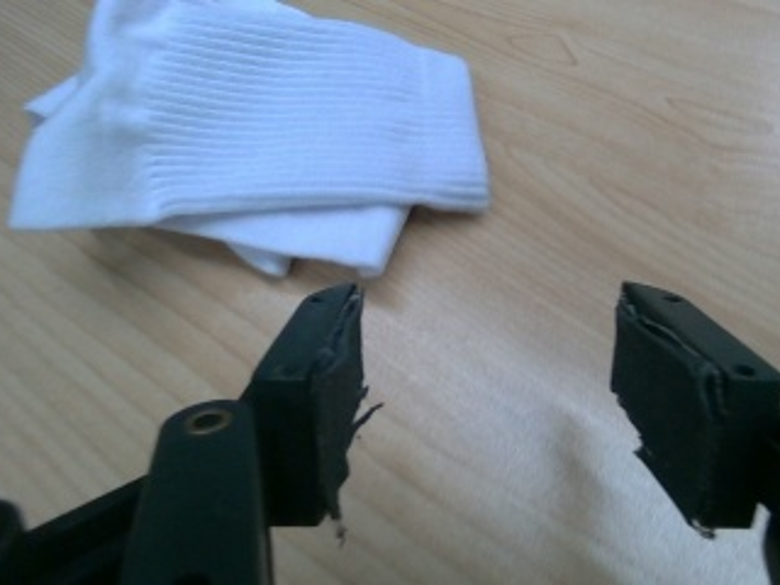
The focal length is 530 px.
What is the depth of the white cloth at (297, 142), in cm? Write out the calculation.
True span: about 14.7 cm
Edges: (42, 96), (483, 176)
Apparent span = sqrt((483 - 42)^2 + (176 - 96)^2) = 448 px
Distance from the camera = focal length * true span / apparent span = 530 * 14.7 / 448 = 17.4 cm
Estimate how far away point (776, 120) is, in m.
0.184
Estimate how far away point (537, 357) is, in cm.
15.3
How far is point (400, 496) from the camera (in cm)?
13.9
